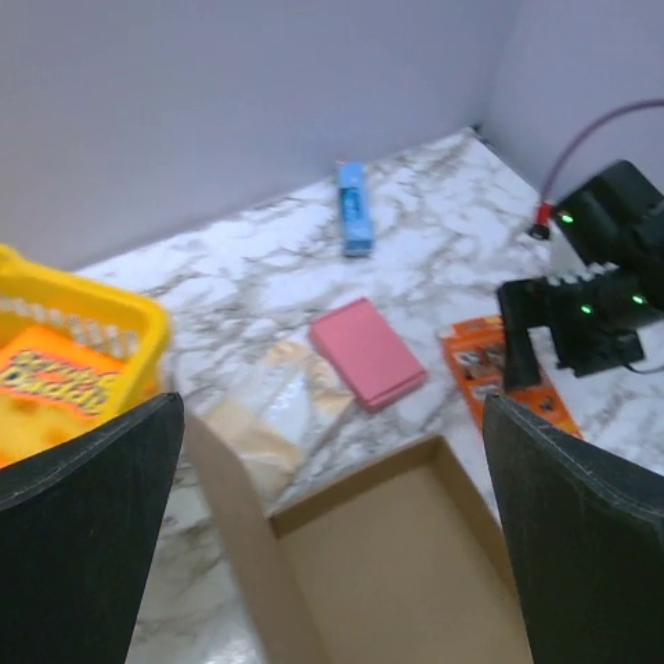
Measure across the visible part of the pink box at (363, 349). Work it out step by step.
Real size ≈ 13.2 cm
Edge pixels: (332, 311), (400, 396)
Size in pixels = √((400 − 332)² + (396 − 311)²) = 109 px
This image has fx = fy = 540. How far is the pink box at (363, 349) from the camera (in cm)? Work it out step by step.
Distance from the camera = focal length × real size ÷ size in pixels = 540 × 13.2 ÷ 109 = 65.4 cm
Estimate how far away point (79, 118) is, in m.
0.54
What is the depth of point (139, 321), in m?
0.38
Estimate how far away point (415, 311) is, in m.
0.69
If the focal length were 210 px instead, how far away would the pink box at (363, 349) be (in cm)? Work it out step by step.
Distance from the camera = focal length × real size ÷ size in pixels = 210 × 13.2 ÷ 109 = 25.4 cm
